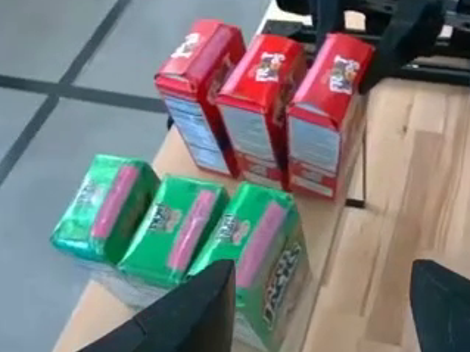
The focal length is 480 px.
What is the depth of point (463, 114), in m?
0.643
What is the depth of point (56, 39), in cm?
230.8
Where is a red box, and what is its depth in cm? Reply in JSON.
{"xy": [192, 72], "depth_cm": 35.9}
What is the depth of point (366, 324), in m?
0.513
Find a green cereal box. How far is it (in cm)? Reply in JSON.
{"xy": [95, 230], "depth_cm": 29.6}
